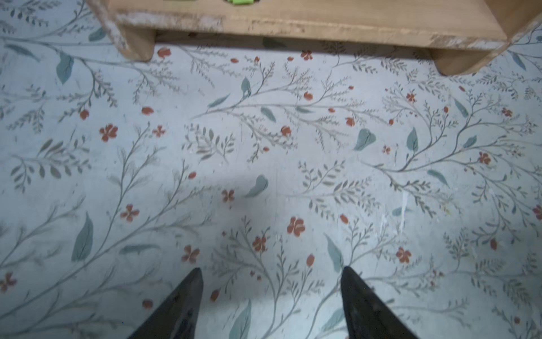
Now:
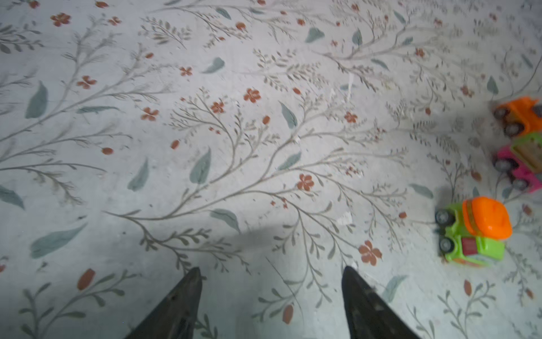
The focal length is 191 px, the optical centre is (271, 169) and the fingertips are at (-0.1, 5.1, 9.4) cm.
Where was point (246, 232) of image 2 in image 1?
out of view
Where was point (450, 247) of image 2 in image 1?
out of view
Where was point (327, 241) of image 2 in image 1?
out of view
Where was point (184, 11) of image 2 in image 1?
[228, 114]
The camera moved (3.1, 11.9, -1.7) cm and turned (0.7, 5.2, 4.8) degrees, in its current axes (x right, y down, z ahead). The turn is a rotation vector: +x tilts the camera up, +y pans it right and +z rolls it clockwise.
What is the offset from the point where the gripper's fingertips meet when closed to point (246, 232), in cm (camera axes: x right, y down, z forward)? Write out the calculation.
In image 1: out of view, so can't triangulate
Estimated depth ≈ 14.6 cm
Right of the camera ≈ -1.9 cm
Down from the camera ≈ 4.5 cm
From the fingertips = (right, down, depth) - fingertips = (-1.9, 4.5, 14.6) - (-0.1, 5.1, 9.4) = (-1.8, -0.6, 5.2) cm
Would closing now pinch that exact spot? no
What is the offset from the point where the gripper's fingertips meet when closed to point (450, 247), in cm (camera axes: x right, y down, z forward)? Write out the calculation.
In image 1: out of view, so can't triangulate
Estimated depth ≈ 15.8 cm
Right of the camera ≈ 14.9 cm
Down from the camera ≈ 6.1 cm
From the fingertips = (right, down, depth) - fingertips = (14.9, 6.1, 15.8) - (-0.1, 5.1, 9.4) = (15.0, 1.0, 6.4) cm
Would closing now pinch that exact spot? no
